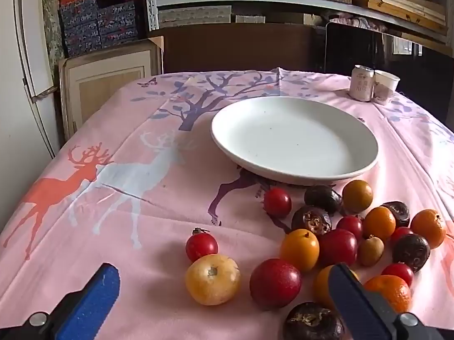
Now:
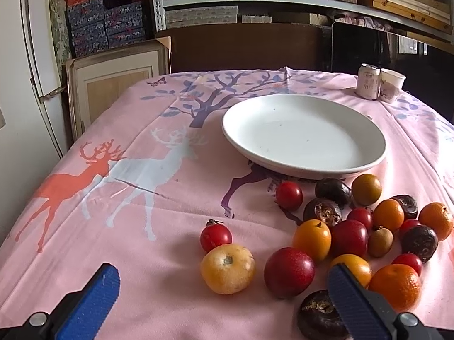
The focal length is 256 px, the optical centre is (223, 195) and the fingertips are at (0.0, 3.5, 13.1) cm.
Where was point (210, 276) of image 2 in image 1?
[194, 287]
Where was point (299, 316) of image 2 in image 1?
[285, 329]
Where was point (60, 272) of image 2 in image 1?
[47, 280]
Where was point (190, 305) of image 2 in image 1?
[175, 315]
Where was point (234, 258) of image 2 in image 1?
[219, 269]
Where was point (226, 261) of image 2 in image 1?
[210, 272]
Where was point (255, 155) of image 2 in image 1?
[243, 160]
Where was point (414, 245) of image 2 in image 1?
[405, 255]
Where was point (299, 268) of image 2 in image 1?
[284, 280]
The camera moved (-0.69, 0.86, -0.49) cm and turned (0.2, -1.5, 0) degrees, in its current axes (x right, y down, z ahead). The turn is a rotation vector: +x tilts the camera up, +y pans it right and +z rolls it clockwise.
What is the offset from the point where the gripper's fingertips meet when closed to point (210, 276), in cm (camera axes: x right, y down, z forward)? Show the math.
In image 1: (194, 287)
Lens distortion: too large to triangulate
Estimated depth ≈ 18.8 cm
Right of the camera ≈ -1.0 cm
Down from the camera ≈ 6.2 cm
Offset = (right, down, depth) − fingertips = (-1.0, 6.2, 18.8) − (0.0, 3.5, 13.1) = (-1.0, 2.7, 5.7) cm
Would closing now pinch that exact spot? no
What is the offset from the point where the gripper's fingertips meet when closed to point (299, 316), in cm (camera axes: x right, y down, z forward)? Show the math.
In image 1: (285, 329)
Lens distortion: too large to triangulate
Estimated depth ≈ 16.7 cm
Right of the camera ≈ 5.6 cm
Down from the camera ≈ 8.9 cm
Offset = (right, down, depth) − fingertips = (5.6, 8.9, 16.7) − (0.0, 3.5, 13.1) = (5.6, 5.4, 3.6) cm
Would closing now pinch that exact spot? no
